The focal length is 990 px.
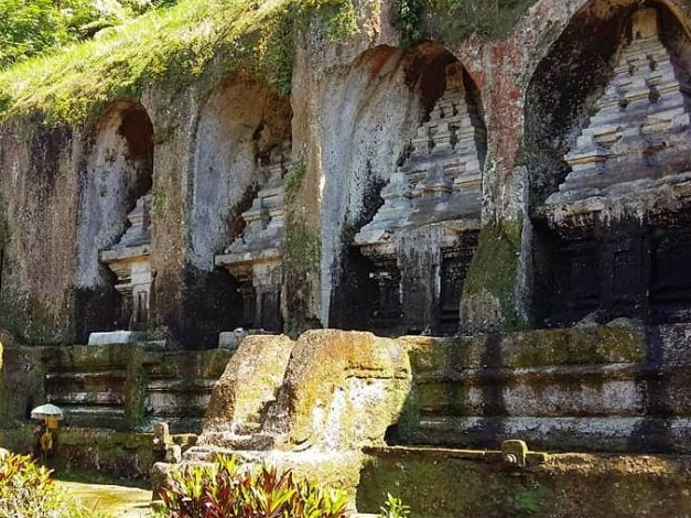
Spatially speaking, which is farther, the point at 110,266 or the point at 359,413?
the point at 110,266

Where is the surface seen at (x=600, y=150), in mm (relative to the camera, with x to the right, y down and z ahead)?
(2866, -1227, 11527)

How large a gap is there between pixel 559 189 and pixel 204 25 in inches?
246

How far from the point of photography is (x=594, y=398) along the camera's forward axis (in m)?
8.79

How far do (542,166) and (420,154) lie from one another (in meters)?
2.31

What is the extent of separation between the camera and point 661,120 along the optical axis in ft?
36.9

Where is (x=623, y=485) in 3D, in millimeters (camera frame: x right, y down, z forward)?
(2032, 1665, 7487)

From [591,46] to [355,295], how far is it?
4194mm

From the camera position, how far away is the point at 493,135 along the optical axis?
11.5 meters

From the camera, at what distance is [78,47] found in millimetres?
17749

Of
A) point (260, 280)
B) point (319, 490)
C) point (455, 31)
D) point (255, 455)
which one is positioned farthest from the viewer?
point (260, 280)

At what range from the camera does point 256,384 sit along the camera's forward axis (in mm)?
9749

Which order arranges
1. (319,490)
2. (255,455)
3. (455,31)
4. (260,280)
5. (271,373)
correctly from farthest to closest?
(260,280) > (455,31) > (271,373) > (255,455) > (319,490)

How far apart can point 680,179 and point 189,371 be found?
625 cm

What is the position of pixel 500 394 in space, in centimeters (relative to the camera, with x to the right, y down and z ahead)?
(144, 126, 940)

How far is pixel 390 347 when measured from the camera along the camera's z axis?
386 inches

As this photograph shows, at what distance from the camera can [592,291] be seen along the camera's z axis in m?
11.3

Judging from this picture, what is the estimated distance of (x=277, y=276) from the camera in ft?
46.7

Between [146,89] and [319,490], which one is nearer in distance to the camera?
[319,490]

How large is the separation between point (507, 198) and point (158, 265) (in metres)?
5.84

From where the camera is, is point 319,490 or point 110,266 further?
point 110,266

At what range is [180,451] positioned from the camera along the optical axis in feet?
31.4

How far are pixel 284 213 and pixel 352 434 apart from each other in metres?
5.00
